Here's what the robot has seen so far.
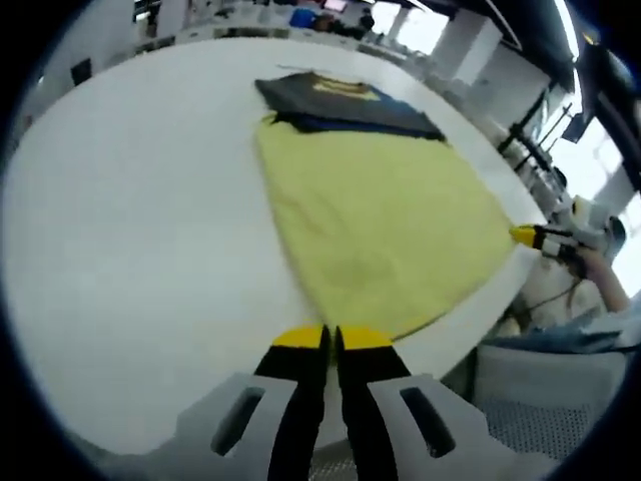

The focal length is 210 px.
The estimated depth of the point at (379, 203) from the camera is 19 centimetres.
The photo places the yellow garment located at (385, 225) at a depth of 18 centimetres.
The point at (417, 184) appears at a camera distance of 22 centimetres.
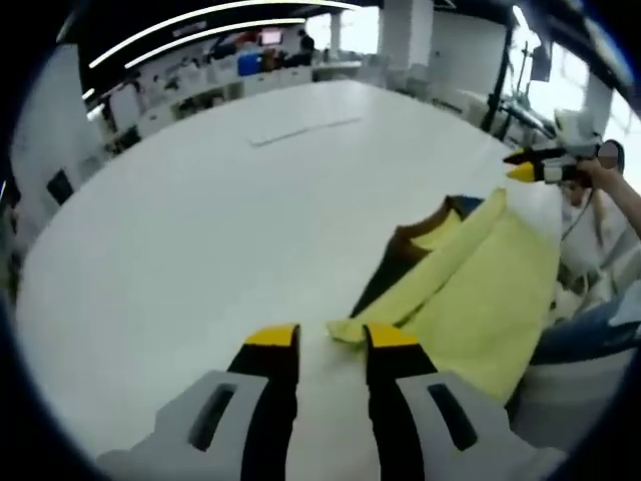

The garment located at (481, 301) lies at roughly 18 centimetres from the camera.
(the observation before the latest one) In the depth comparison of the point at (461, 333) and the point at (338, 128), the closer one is the point at (461, 333).
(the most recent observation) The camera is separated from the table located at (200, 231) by 25 centimetres.
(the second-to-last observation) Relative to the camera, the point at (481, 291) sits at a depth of 17 centimetres.
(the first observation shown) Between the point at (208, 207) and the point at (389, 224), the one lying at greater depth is the point at (389, 224).
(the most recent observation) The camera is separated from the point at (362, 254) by 23 centimetres.
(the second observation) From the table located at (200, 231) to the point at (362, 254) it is 21 centimetres.
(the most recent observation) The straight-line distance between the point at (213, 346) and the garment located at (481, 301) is 27 centimetres.
